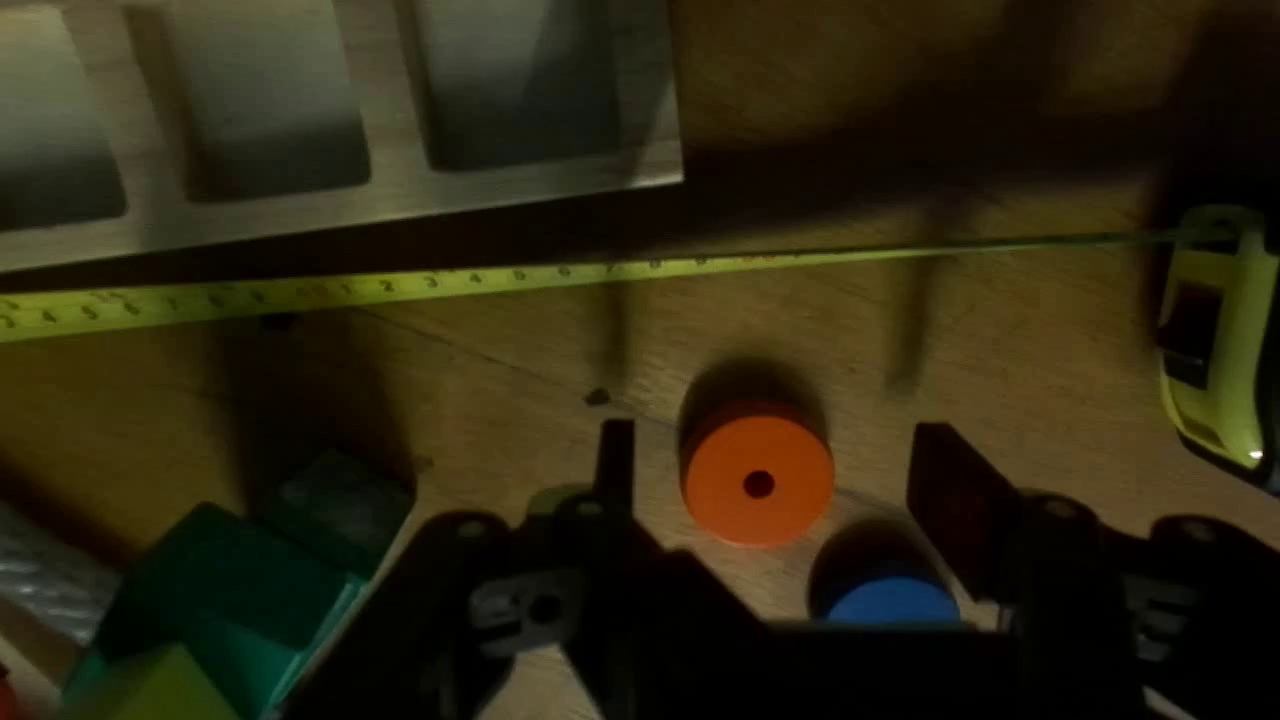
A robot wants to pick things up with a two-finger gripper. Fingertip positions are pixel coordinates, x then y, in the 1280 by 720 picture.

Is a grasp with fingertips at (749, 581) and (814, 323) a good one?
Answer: Yes

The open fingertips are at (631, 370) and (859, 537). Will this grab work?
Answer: Yes

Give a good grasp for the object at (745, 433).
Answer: [[638, 489], [870, 422]]

